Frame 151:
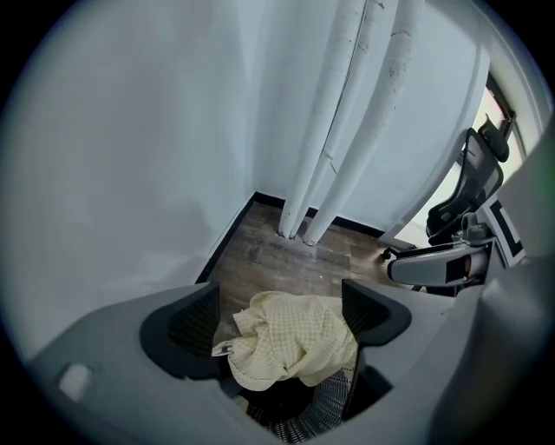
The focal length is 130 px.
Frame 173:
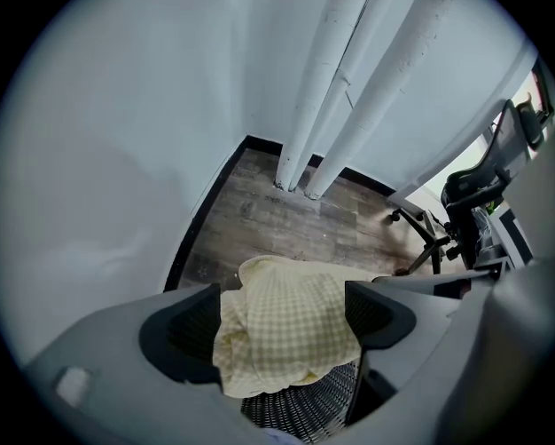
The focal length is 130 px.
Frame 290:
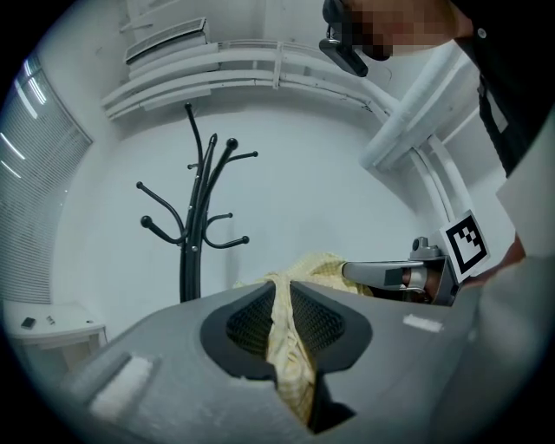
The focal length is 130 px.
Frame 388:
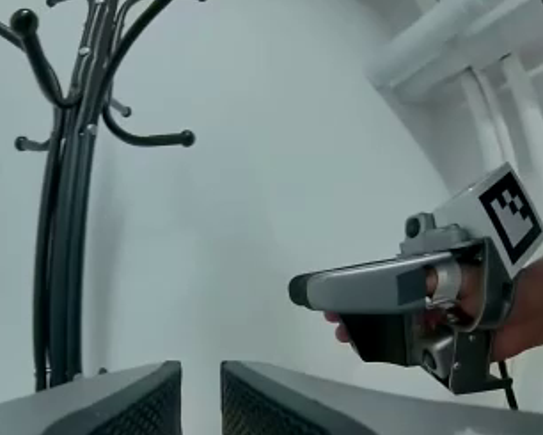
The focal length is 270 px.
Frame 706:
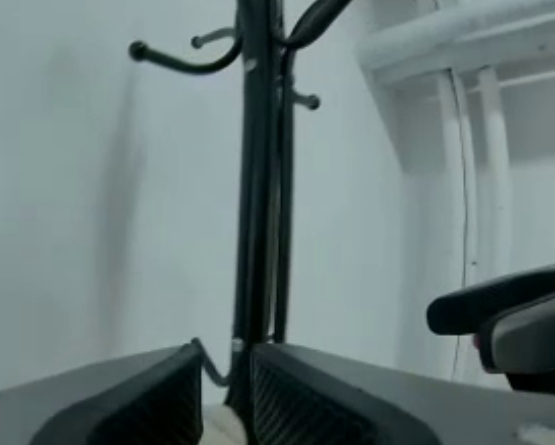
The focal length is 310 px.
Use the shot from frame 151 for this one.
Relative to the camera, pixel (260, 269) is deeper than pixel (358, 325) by 517mm.
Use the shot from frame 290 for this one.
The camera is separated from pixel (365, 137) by 1152mm.
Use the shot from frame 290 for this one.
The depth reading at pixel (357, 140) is 1104mm.
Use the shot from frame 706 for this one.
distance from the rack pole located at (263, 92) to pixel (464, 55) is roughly 1512mm
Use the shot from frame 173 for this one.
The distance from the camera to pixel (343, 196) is 677mm.
